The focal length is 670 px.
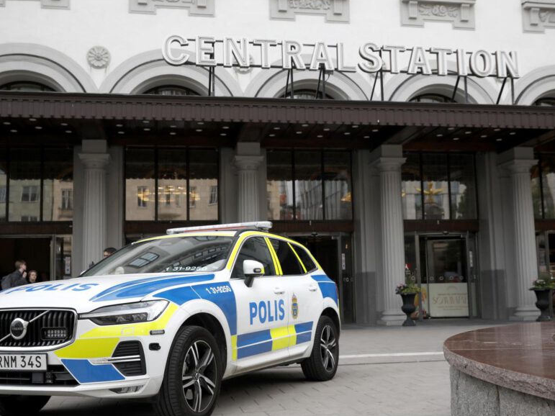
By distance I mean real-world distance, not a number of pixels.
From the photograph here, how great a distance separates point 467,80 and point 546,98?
9.19 ft

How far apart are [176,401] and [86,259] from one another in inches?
474

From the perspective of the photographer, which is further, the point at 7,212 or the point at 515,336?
the point at 7,212

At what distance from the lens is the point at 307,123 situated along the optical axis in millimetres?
15735

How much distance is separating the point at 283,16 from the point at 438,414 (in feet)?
47.6

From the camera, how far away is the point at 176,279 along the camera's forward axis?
607 centimetres

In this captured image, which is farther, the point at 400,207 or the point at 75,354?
the point at 400,207

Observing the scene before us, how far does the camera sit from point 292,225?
18.8 m

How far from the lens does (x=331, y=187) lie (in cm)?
1937

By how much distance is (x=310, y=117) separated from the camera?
1556 centimetres

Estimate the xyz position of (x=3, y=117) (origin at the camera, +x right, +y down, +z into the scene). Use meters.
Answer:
(-6.01, -1.98, 14.79)

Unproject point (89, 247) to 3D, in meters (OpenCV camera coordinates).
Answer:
(-4.71, 1.00, 16.89)

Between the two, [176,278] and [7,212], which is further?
[7,212]

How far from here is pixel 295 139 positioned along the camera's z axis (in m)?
18.6

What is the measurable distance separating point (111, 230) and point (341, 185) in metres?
6.57

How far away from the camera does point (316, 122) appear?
15.6 meters

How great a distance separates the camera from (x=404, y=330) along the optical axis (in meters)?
16.4

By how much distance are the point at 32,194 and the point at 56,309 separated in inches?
525

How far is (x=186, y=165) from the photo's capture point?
732 inches

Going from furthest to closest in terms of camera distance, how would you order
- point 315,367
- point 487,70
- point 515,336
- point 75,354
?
1. point 487,70
2. point 315,367
3. point 515,336
4. point 75,354

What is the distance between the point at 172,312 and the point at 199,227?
8.62 ft

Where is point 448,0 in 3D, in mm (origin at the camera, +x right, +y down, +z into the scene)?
(4990, -6048, 19587)

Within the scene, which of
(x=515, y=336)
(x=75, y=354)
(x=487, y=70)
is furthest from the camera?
(x=487, y=70)
